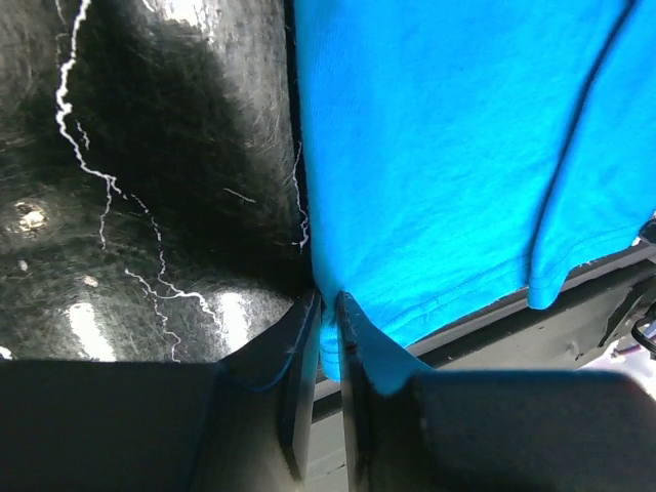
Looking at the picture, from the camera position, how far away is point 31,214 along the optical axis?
9.1 centimetres

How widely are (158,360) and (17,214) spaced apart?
0.214ft

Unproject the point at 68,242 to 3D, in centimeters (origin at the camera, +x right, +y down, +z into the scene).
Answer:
(-6.5, -0.2, 9.8)

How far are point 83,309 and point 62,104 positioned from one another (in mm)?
57

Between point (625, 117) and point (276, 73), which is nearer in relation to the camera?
point (276, 73)

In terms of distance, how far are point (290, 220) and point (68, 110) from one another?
0.212 feet

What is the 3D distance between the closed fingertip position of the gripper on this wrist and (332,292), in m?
0.006

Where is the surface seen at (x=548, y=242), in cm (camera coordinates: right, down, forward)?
(10.7, -0.4, 19.3)

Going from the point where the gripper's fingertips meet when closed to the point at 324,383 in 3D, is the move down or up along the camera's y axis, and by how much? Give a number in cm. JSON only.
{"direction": "down", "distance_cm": 4.8}

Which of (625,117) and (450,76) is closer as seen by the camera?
(450,76)

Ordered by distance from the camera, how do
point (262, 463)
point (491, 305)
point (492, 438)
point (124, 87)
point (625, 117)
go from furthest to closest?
1. point (491, 305)
2. point (625, 117)
3. point (124, 87)
4. point (262, 463)
5. point (492, 438)

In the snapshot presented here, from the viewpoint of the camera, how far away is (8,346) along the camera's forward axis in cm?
10.6

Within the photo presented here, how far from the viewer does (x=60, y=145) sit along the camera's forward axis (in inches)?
3.36

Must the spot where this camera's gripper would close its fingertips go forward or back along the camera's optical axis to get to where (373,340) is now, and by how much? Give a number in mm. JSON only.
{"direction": "back", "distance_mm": 54}

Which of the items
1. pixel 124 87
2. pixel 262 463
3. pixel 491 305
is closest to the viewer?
pixel 262 463

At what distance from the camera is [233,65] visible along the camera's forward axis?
9.2cm

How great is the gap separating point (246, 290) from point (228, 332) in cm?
1.9

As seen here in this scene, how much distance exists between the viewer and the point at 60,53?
0.252 feet

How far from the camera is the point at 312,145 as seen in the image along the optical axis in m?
0.108

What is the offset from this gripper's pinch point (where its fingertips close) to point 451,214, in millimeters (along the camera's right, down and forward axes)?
(50, -33, 7)

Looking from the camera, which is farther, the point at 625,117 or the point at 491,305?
the point at 491,305

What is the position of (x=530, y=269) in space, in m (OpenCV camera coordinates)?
(0.104, 0.010, 0.205)

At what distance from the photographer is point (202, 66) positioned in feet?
0.293

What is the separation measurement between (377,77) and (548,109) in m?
0.080

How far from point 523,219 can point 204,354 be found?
0.148m

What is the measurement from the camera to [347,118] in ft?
0.357

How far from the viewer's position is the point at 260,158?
110 millimetres
